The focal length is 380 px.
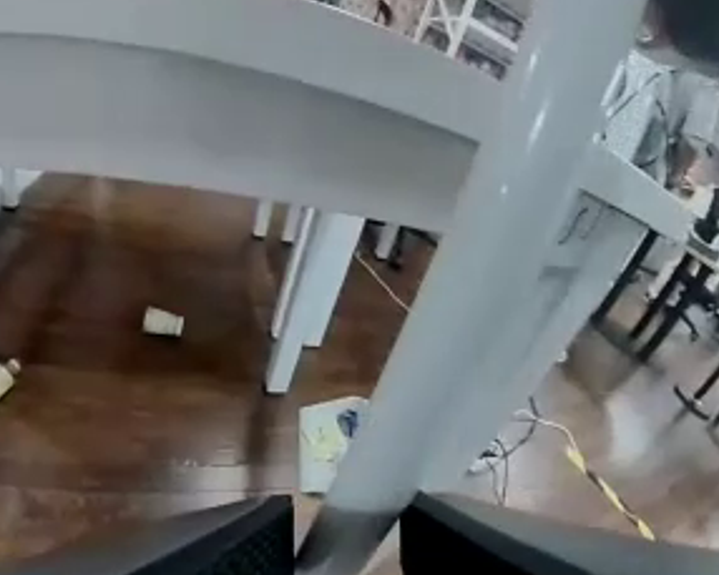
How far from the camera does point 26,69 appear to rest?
8.7 centimetres

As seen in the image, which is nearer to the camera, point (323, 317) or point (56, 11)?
point (56, 11)

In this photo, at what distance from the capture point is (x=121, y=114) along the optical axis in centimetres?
11.0

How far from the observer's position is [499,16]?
111.56 inches

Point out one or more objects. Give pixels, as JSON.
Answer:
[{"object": "long white broom handle", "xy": [539, 139]}]

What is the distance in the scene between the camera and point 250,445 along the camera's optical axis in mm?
801

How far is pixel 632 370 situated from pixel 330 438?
6.491 ft

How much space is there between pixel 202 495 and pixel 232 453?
0.408 feet

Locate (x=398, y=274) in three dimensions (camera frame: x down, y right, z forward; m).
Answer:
(-0.063, 0.192, 1.863)

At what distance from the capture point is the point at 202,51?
9.0cm

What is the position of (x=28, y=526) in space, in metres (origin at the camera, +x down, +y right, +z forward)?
(0.418, -0.585, 0.460)

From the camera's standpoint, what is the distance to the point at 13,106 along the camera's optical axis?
0.306 ft

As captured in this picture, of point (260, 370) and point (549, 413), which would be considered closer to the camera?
point (260, 370)

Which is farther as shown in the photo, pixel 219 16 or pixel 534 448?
pixel 534 448

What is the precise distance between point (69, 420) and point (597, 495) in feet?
4.882

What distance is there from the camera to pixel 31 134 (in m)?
0.103

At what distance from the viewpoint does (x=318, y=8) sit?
9.5cm

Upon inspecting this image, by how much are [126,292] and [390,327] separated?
935 mm
